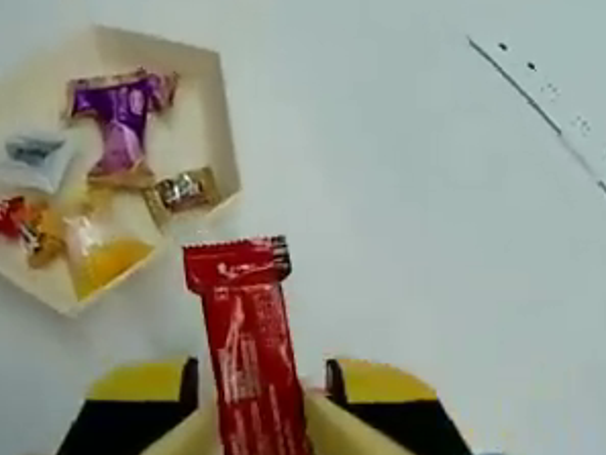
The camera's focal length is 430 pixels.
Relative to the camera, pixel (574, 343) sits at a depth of 24.2 centimetres.
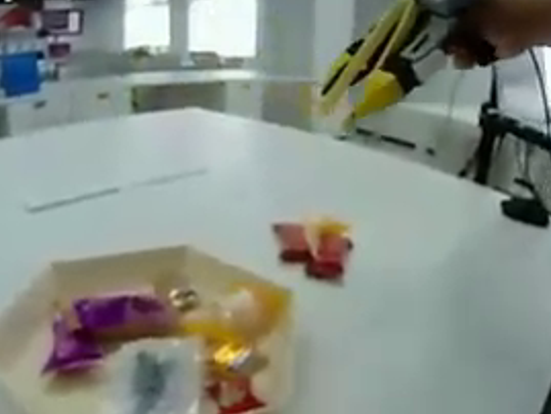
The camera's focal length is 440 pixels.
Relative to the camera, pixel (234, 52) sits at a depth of 550.5 centimetres.
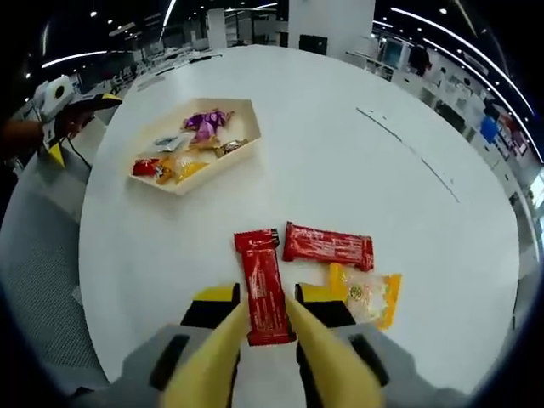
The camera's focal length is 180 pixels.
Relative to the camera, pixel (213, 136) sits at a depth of 21.4 centimetres.
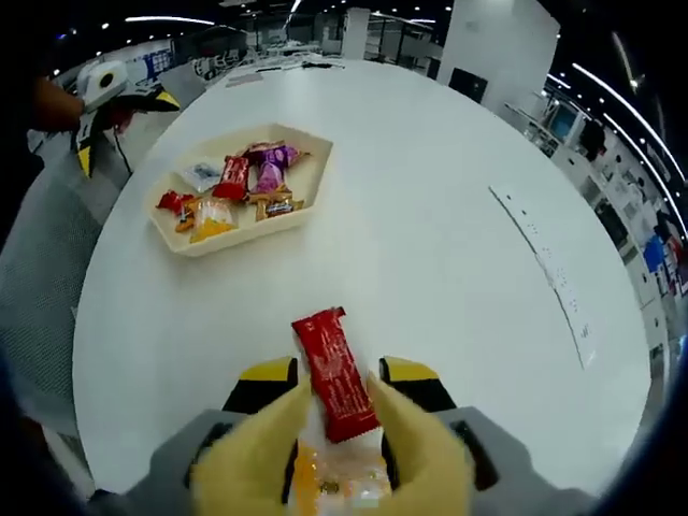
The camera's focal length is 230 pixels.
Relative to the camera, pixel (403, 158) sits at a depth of 28.7 centimetres.
